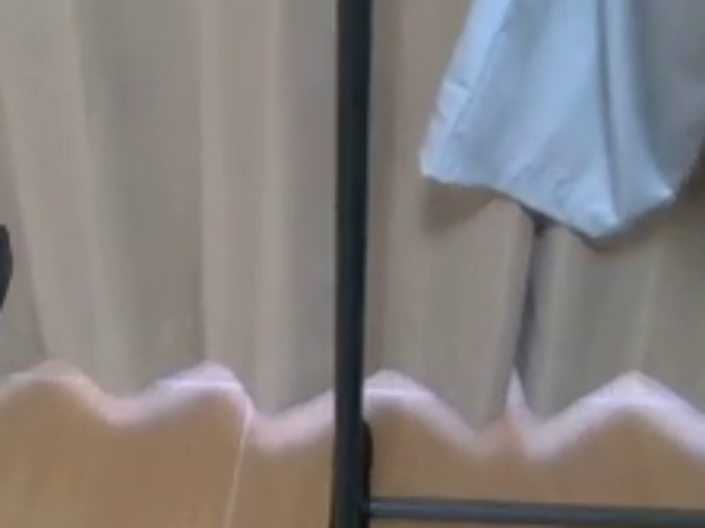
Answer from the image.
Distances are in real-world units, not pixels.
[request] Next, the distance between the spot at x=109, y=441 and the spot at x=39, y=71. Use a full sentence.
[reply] Measured in 3D, the distance from the spot at x=109, y=441 to the spot at x=39, y=71 is 39.9 centimeters.
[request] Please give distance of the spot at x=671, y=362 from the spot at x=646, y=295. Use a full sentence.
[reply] As the crow flies, the spot at x=671, y=362 to the spot at x=646, y=295 is 9.1 centimeters.
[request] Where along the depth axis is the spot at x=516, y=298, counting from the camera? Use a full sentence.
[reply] The spot at x=516, y=298 appears at a camera distance of 100.5 centimeters.
